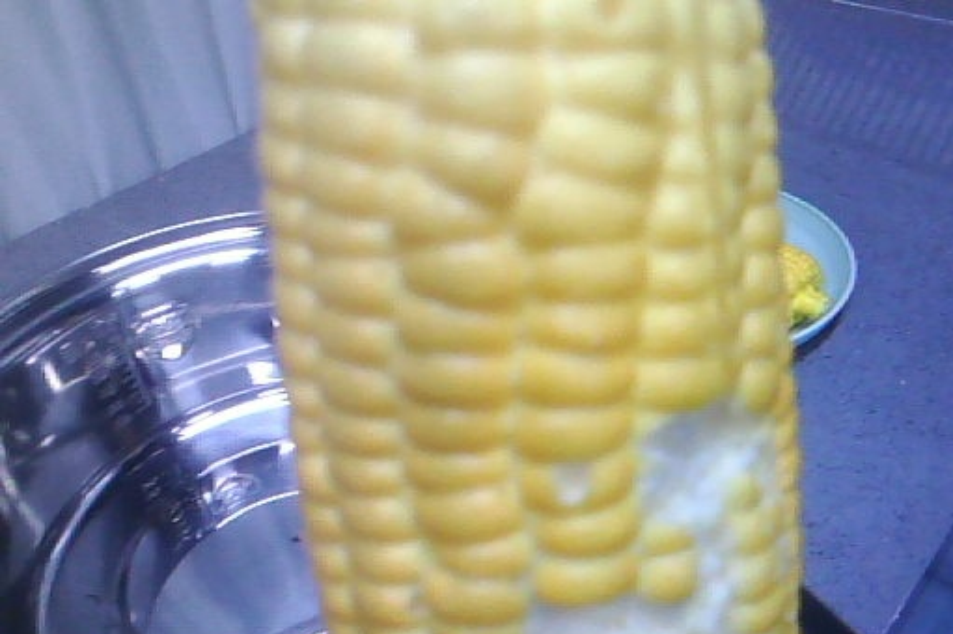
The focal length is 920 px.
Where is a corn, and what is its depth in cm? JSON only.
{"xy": [519, 196], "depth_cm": 6.7}
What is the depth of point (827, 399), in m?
0.542
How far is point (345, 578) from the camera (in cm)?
8.2
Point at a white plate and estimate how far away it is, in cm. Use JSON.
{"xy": [810, 228], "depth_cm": 63.3}
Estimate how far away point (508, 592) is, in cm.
7.6
